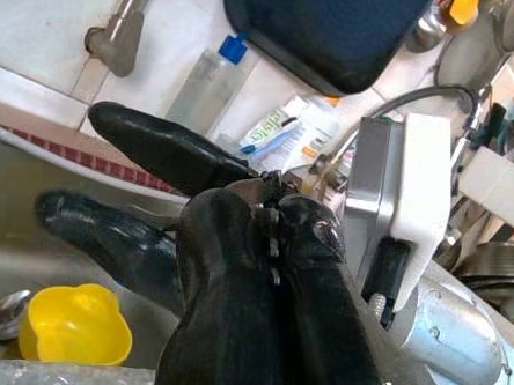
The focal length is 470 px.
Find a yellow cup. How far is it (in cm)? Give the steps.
Pixel: (74, 324)
Edge pixels: (21, 324), (127, 324)
Size in pixels = 127 − 21 = 106 px
True size ≈ 10.4 cm
Depth = focal length × true size ÷ size in pixels = 470 × 10.4 ÷ 106 = 46.1 cm
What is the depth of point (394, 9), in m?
0.59
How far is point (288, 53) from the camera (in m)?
0.59
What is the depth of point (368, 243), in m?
0.14
